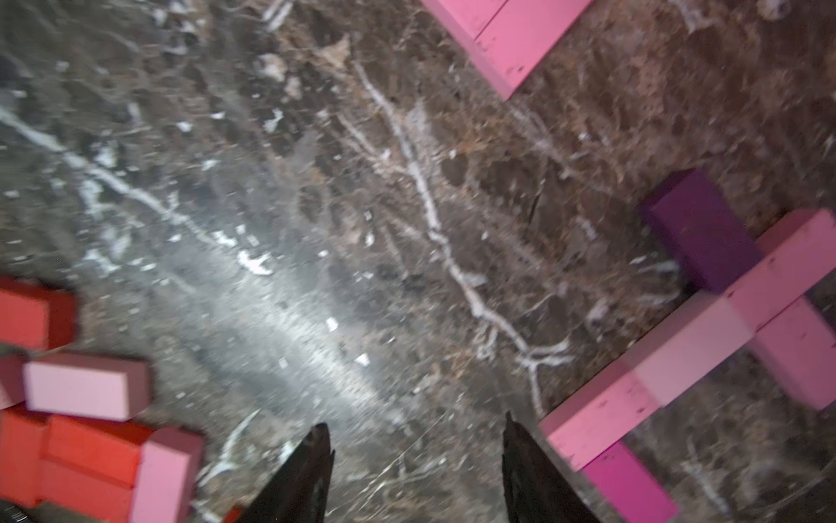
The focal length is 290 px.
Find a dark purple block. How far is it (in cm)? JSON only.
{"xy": [686, 213], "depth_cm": 15.2}
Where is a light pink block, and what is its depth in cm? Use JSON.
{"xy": [82, 385], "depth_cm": 17.5}
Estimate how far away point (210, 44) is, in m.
0.158
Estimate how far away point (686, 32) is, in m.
0.151
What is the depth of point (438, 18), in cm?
15.2
